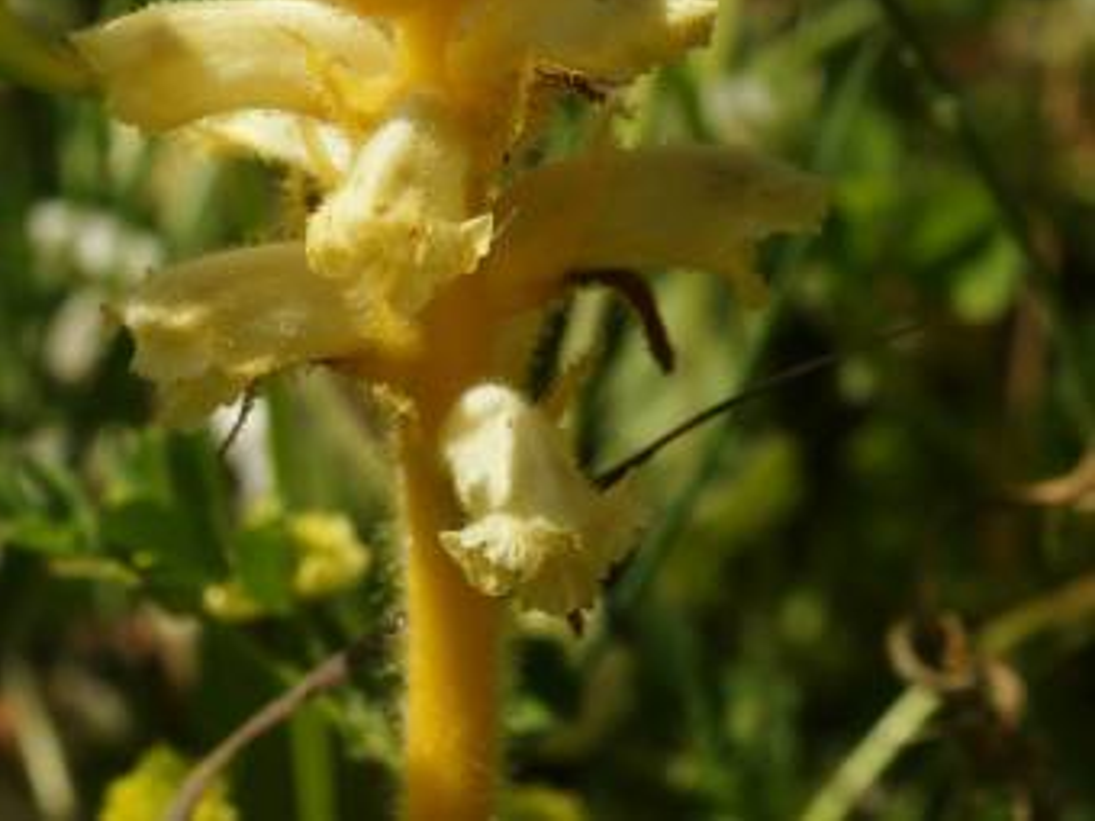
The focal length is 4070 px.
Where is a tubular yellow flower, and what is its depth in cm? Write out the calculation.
Location: (529, 507)
Endpoints: (465, 394), (587, 606)
Apparent span = √((587 - 465)² + (606 - 394)²) = 245 px
Real span ≈ 1.2 cm
Depth = focal length × real span / apparent span = 4070 × 1.2 / 245 = 19.9 cm
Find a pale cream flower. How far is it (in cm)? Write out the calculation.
Location: (236, 323)
Endpoints: (136, 349), (359, 304)
Apparent span = √((359 - 136)² + (349 - 304)²) = 227 px
Real span ≈ 1.1 cm
Depth = focal length × real span / apparent span = 4070 × 1.1 / 227 = 19.7 cm
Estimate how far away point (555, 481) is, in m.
0.201
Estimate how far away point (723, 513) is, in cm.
30.5
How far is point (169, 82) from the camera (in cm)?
21.0
